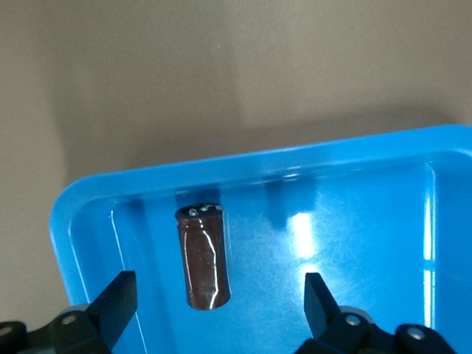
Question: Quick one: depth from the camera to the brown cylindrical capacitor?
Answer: approximately 0.168 meters

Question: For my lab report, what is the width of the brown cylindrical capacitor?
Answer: approximately 0.026 meters

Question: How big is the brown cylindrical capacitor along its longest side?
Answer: approximately 0.065 meters

